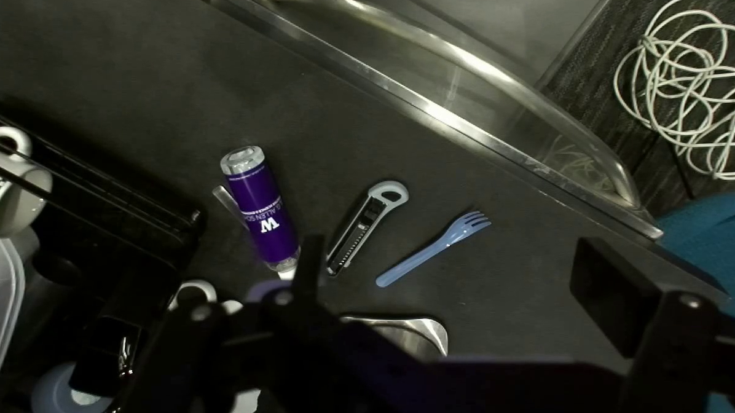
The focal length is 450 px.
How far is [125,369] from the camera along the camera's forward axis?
52.6 cm

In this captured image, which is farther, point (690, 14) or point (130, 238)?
point (690, 14)

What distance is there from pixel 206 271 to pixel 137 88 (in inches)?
10.91

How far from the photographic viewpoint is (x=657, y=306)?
0.388ft

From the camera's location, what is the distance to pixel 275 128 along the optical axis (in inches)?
21.62

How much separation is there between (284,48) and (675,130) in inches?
53.82

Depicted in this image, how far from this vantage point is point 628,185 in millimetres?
581

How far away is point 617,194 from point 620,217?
0.030 metres

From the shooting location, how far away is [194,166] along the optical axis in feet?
1.925

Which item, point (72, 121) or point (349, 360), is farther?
point (72, 121)

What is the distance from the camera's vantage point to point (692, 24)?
4.080ft

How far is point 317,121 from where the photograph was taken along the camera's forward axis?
0.540m

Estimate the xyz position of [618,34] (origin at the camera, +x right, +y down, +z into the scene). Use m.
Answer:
(0.712, -0.490, 1.276)

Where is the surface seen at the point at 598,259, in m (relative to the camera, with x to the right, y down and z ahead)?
(0.074, 0.017, 0.144)

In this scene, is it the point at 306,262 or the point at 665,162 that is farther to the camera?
the point at 665,162

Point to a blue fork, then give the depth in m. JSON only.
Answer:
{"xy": [432, 250], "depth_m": 0.609}

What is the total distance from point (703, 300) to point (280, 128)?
0.489m

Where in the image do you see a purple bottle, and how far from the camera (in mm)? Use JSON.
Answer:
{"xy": [259, 212], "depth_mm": 536}

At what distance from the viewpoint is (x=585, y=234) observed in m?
0.587

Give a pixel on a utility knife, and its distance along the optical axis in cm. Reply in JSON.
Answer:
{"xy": [364, 228], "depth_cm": 58.4}
